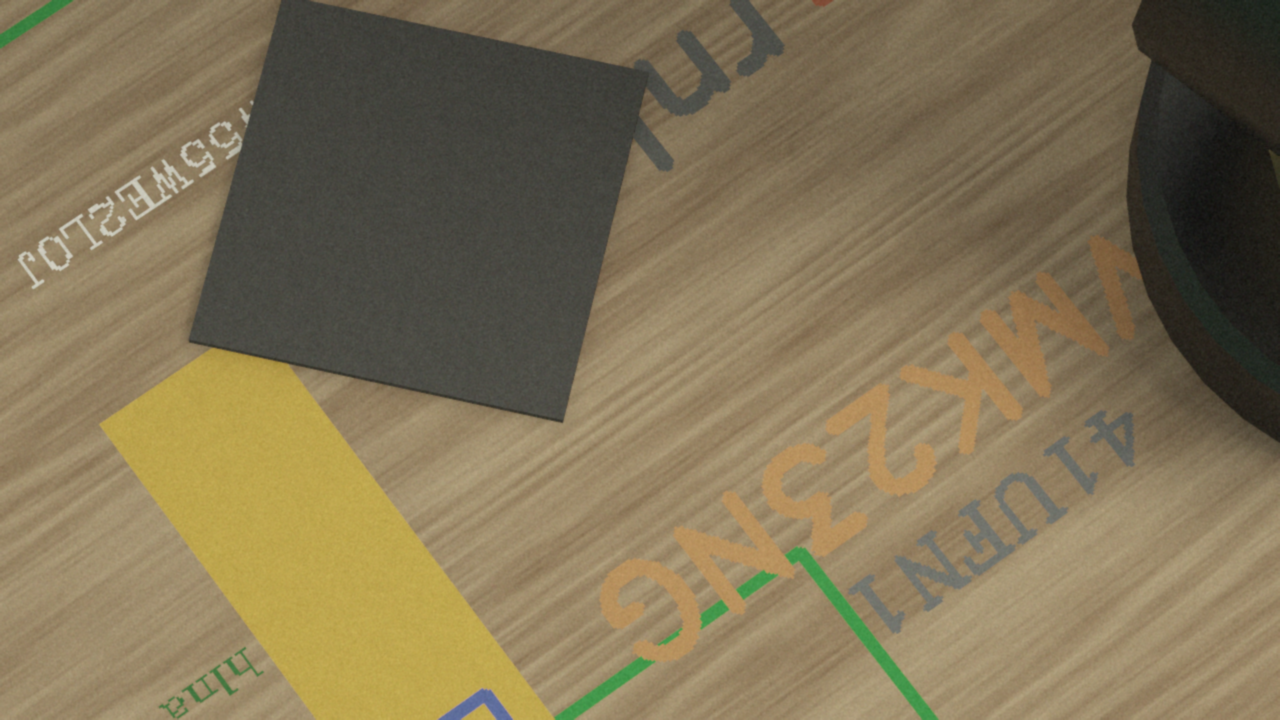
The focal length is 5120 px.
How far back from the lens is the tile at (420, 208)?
Around 1.156 m
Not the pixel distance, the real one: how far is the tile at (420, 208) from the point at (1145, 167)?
Around 0.164 m
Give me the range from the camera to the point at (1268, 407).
Around 1.121 m
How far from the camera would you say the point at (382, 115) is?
Around 1.163 m
